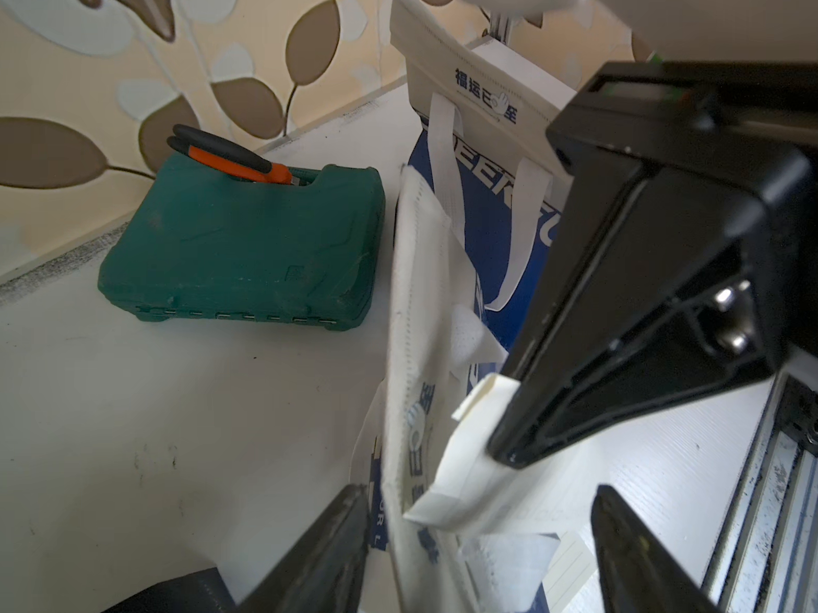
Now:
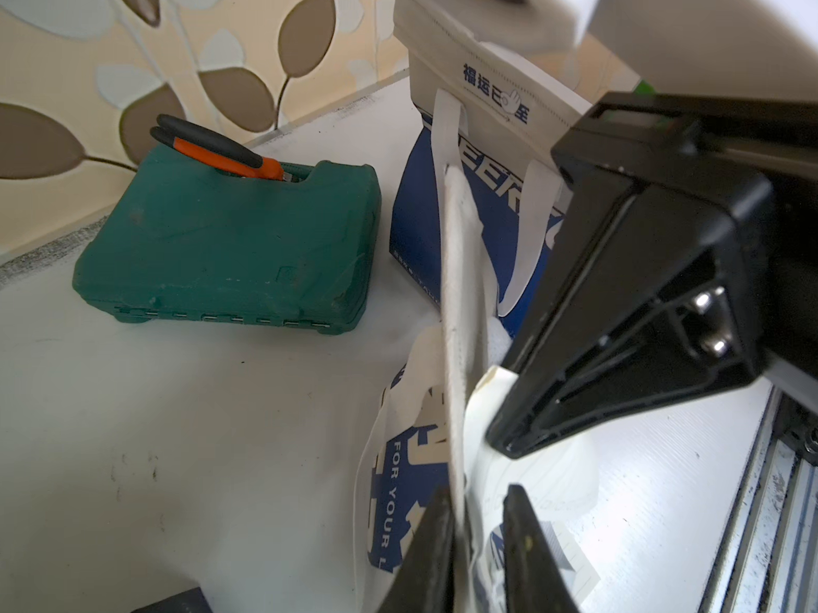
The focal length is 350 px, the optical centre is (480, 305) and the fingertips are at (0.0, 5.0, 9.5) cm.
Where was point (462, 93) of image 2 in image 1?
[456, 96]
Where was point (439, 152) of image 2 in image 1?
[435, 153]
